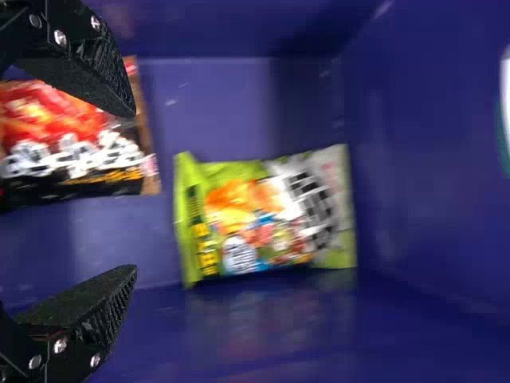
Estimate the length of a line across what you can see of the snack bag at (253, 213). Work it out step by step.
Real size ~ 23.0 cm
Edges: (175, 220), (351, 205)
Size in pixels = sqrt((351 - 175)**2 + (220 - 205)**2) = 177 px
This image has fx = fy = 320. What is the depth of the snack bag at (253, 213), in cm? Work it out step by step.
Depth = focal length * real size / size in pixels = 320 * 23.0 / 177 = 41.6 cm
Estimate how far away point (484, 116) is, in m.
0.256
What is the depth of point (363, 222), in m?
0.412
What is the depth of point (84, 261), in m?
0.384
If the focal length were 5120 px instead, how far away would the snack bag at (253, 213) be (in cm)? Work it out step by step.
Depth = focal length * real size / size in pixels = 5120 * 23.0 / 177 = 665.3 cm
